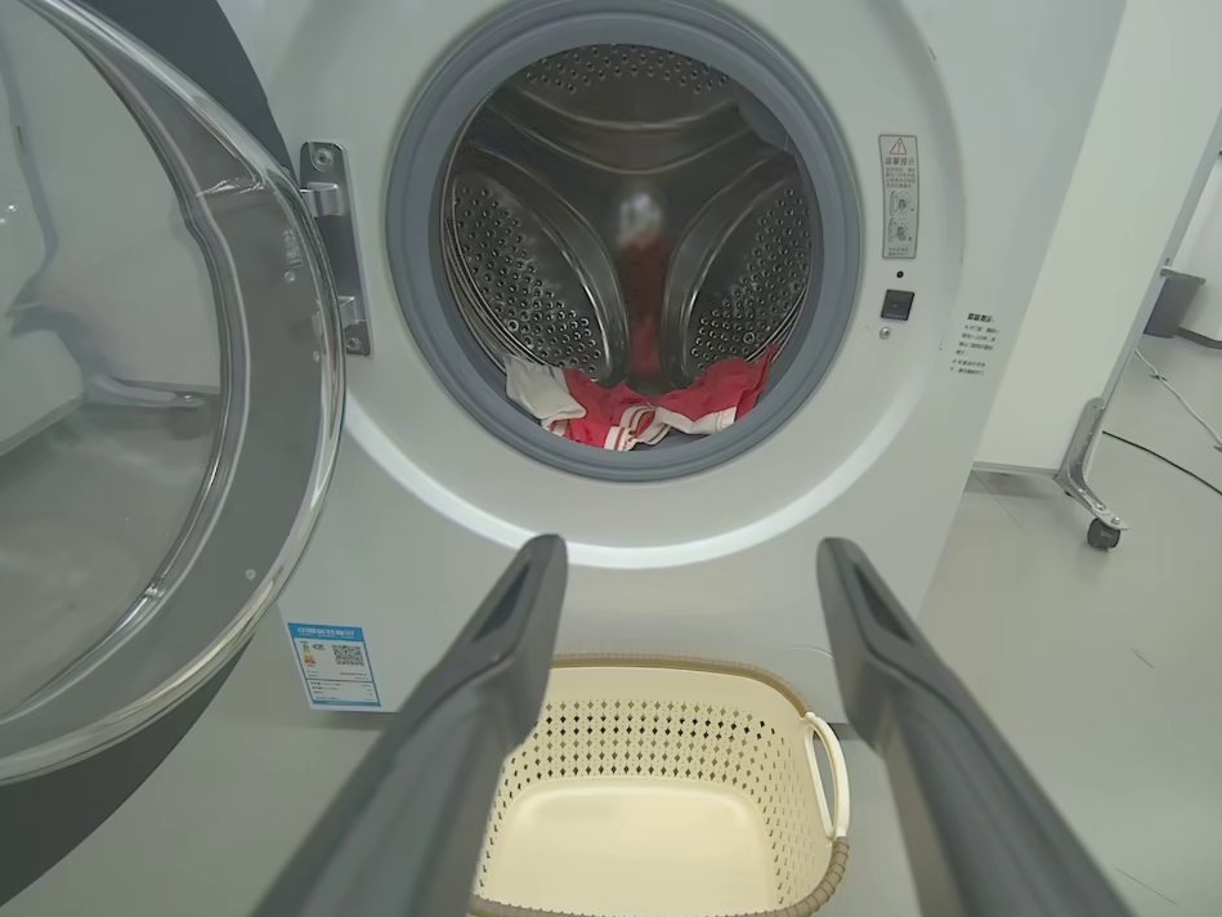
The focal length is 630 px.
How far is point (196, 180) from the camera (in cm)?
26.9
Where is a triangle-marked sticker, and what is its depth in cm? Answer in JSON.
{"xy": [899, 195], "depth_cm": 42.3}
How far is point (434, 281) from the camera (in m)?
0.442
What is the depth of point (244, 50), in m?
0.312
